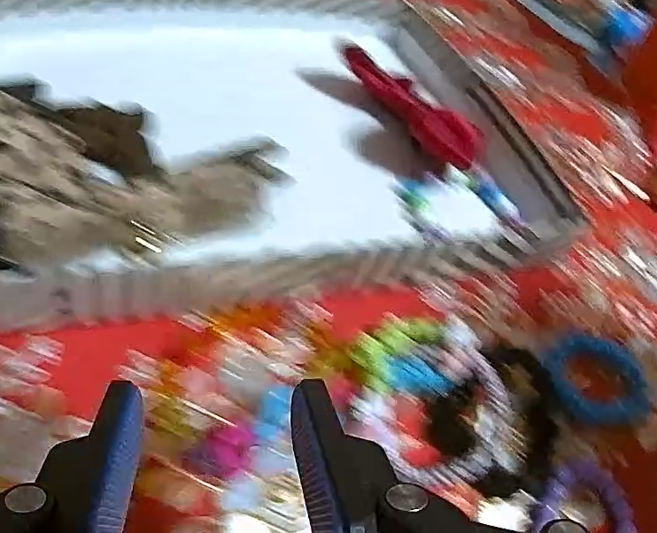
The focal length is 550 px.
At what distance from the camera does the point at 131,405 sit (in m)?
0.102

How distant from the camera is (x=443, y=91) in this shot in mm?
358

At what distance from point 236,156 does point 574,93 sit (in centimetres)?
37.6

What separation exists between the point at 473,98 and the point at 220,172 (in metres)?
0.191

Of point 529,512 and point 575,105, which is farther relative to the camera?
point 575,105

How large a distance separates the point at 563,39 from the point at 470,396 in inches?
19.22

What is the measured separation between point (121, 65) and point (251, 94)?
0.263 feet

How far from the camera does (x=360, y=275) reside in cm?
22.0

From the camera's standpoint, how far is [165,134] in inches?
10.36

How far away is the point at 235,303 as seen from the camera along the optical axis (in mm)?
207

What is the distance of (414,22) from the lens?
0.374 metres

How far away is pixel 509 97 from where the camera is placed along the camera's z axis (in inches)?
16.04

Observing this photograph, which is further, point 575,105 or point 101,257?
point 575,105

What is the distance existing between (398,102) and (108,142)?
171 millimetres

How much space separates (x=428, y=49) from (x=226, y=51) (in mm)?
145

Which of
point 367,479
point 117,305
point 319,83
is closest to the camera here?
point 367,479

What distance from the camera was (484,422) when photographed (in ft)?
0.688

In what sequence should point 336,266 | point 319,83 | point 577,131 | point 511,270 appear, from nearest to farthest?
point 336,266 < point 511,270 < point 319,83 < point 577,131

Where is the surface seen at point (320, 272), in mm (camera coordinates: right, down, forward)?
(-3, 2, 208)

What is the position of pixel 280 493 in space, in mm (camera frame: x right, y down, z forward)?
(-14, 77, 174)

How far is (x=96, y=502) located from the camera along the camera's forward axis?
0.073m

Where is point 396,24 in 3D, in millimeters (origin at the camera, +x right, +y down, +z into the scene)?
(58, -184, 390)

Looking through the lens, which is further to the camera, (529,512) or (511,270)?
(511,270)
